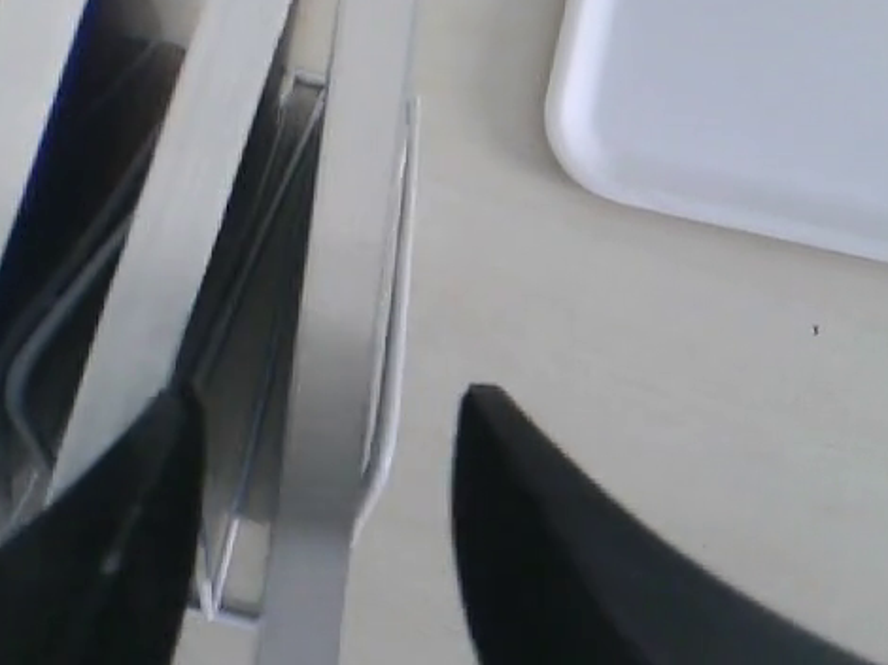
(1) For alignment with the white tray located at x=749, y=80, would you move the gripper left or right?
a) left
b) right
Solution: b)
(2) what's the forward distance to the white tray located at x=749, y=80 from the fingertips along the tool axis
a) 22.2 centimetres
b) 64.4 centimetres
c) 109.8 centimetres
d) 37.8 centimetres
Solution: a)
